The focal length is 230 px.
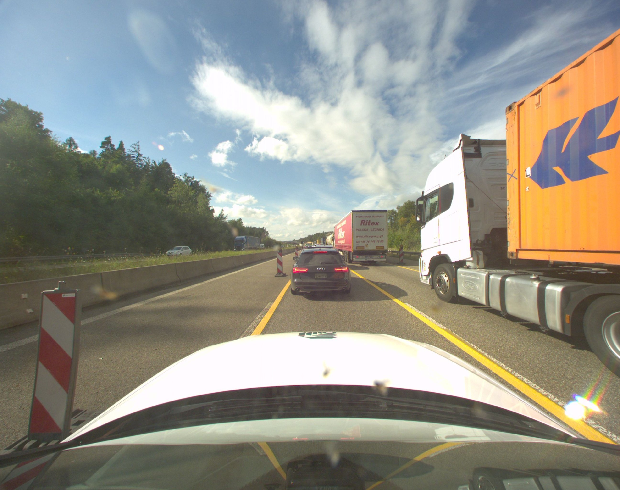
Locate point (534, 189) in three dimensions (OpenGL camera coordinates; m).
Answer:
(3.35, 0.81, -3.54)

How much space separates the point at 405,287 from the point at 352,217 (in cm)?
857

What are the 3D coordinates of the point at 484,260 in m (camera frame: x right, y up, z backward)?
(3.64, -0.36, -4.96)

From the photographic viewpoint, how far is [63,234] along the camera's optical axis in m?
24.6

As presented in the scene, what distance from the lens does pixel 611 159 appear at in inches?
103

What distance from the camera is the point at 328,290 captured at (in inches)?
266

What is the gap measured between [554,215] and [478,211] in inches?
83.9

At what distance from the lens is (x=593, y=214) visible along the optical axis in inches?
110

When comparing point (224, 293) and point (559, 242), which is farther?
point (224, 293)

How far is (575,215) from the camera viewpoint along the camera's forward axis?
2.98m

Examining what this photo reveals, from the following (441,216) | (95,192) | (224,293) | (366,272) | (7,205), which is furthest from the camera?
(95,192)

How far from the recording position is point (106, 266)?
761 cm

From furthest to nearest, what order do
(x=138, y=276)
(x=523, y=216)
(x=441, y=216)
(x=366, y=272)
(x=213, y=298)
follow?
(x=366, y=272)
(x=138, y=276)
(x=213, y=298)
(x=441, y=216)
(x=523, y=216)

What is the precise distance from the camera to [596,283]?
10.8ft

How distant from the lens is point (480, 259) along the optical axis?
4.93 m

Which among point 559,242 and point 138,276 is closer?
point 559,242

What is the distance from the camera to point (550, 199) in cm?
328

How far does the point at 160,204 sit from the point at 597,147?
184 feet

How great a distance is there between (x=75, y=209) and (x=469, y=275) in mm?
35892

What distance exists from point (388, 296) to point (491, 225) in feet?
9.95

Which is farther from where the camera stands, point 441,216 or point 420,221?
point 420,221

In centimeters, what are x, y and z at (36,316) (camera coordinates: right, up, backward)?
(-593, -152, -494)

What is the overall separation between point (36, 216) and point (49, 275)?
25.2m
